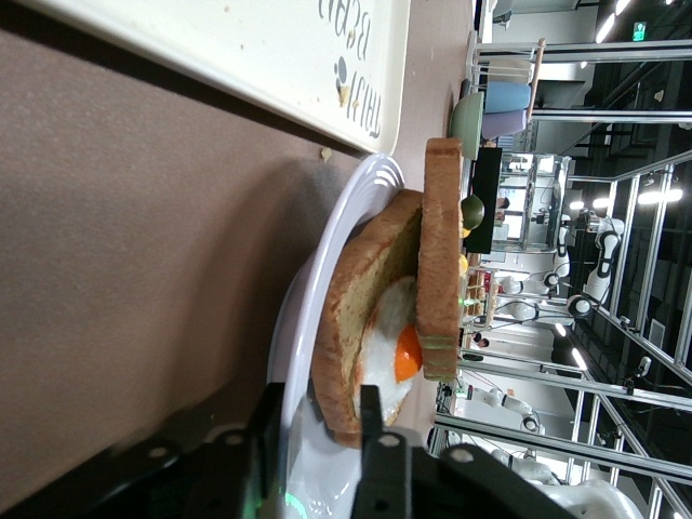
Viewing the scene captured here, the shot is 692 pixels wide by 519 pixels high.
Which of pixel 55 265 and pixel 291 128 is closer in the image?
pixel 55 265

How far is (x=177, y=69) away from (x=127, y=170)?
0.094ft

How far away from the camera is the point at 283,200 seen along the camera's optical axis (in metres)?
0.185

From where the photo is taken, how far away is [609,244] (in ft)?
7.168

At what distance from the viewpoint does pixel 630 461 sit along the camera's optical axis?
1.251 metres

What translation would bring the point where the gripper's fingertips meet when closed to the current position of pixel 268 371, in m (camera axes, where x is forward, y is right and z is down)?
(0.018, -0.025, -0.016)

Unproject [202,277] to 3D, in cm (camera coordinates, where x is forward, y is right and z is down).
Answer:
(13.7, -4.8, 0.4)

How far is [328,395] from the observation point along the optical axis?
0.214 meters

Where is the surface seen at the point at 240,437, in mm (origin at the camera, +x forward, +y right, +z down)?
(118, -31, 49)

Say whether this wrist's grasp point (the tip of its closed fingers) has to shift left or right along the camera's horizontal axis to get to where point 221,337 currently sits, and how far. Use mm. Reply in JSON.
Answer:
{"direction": "left", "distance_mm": 36}

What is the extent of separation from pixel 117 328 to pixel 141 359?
0.044 ft

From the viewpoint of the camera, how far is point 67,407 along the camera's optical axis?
0.309ft

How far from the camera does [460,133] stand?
2.662 feet

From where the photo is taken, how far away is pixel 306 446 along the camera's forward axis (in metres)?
0.213

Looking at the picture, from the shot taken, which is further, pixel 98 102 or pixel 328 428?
pixel 328 428

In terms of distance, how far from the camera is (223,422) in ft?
0.518

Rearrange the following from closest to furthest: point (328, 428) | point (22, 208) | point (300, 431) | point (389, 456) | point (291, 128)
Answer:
1. point (22, 208)
2. point (389, 456)
3. point (300, 431)
4. point (291, 128)
5. point (328, 428)

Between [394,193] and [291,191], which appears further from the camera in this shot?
[394,193]

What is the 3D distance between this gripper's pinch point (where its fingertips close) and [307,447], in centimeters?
6.1

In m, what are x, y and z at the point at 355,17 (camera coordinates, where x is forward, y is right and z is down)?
(0.239, 0.003, -0.142)

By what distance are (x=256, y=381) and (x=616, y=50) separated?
4.430 ft

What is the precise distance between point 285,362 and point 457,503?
85 mm

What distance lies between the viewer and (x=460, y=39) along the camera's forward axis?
0.836 m

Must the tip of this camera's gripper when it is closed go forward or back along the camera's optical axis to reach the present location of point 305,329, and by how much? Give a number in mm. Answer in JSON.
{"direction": "back", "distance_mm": 27}

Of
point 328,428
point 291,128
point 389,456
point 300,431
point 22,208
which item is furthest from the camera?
point 328,428

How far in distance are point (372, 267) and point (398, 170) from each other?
6.8 cm

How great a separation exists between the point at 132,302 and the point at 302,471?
0.424 feet
